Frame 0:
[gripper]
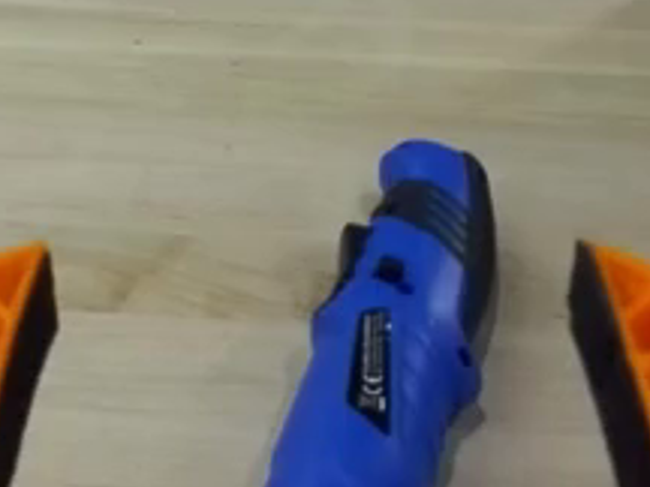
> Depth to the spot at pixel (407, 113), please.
approximately 20.1 inches
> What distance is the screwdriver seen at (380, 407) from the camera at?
approximately 12.5 inches
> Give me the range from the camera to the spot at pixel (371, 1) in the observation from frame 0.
approximately 23.2 inches
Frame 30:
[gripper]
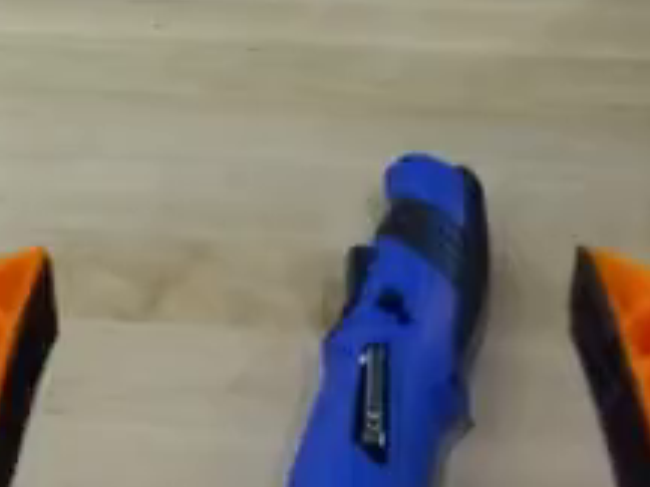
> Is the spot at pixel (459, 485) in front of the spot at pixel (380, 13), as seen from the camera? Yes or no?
yes
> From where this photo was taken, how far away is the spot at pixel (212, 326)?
approximately 18.0 inches
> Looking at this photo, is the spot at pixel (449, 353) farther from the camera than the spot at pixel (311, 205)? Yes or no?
no
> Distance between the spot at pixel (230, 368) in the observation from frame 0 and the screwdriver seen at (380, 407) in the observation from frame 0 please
approximately 3.3 inches
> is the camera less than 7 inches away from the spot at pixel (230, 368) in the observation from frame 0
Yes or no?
no
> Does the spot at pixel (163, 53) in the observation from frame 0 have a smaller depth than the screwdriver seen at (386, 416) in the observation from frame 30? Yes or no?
no
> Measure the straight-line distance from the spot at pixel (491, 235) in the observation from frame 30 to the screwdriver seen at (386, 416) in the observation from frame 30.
approximately 5.4 inches
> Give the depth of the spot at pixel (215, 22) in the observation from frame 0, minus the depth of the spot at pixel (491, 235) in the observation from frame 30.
3.0 inches
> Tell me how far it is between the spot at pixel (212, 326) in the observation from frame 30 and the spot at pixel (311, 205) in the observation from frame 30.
approximately 3.1 inches
